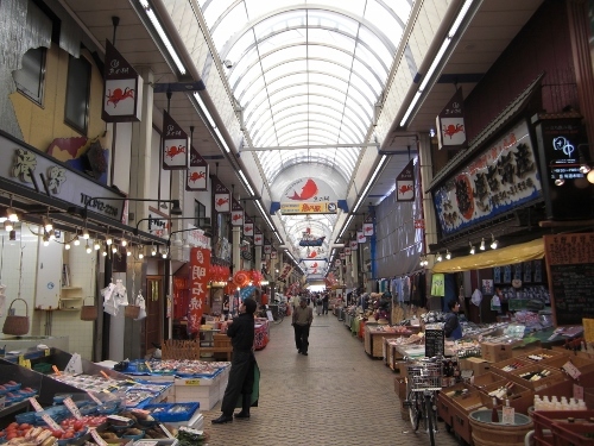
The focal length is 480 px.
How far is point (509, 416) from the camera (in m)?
4.345
